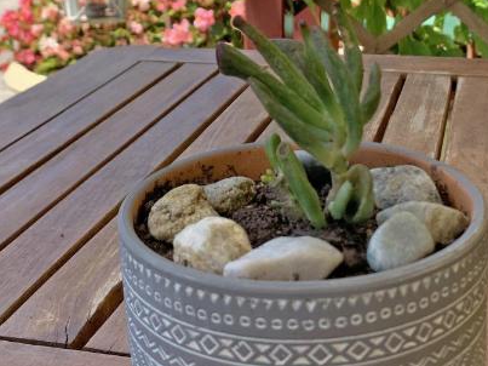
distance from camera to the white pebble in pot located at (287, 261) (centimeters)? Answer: 41.4 centimeters
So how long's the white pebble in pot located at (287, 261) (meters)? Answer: 0.039 meters
